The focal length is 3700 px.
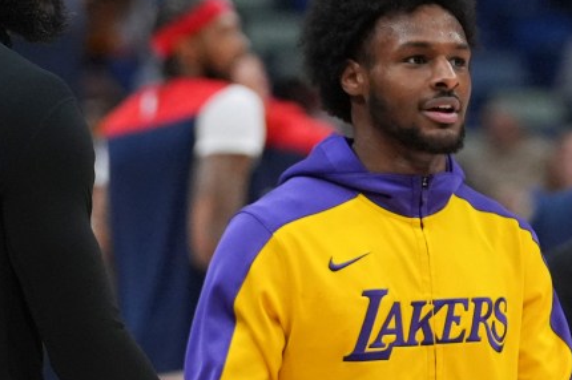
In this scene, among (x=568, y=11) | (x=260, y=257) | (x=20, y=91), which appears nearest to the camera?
(x=20, y=91)

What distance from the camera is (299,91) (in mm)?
18778

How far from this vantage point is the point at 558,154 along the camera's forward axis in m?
21.2

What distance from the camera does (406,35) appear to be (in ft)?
25.3

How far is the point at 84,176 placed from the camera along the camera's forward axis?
6.23 meters

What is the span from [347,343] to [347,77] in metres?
0.80

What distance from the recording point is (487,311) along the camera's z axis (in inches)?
297

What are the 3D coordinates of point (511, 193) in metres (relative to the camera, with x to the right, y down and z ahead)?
(1.38, 0.02, 22.74)

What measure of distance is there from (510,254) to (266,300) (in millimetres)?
683

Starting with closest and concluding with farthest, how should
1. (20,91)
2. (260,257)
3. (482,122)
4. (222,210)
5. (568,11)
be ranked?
(20,91), (260,257), (222,210), (482,122), (568,11)

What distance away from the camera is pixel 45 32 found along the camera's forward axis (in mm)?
6656

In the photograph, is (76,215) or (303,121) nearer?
(76,215)

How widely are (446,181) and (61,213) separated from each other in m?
1.72

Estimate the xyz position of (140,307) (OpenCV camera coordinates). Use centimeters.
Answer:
(-52, 42, 1328)

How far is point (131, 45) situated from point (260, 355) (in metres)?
18.1

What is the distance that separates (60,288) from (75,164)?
0.69 feet

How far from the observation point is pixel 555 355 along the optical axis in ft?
25.8

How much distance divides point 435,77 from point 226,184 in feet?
16.8

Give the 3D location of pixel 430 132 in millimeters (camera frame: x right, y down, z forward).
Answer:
(295, -118, 7563)

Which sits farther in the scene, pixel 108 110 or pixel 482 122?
pixel 482 122

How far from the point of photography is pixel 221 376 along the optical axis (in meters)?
7.16

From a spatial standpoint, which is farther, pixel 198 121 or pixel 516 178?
pixel 516 178

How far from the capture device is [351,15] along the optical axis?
788 centimetres
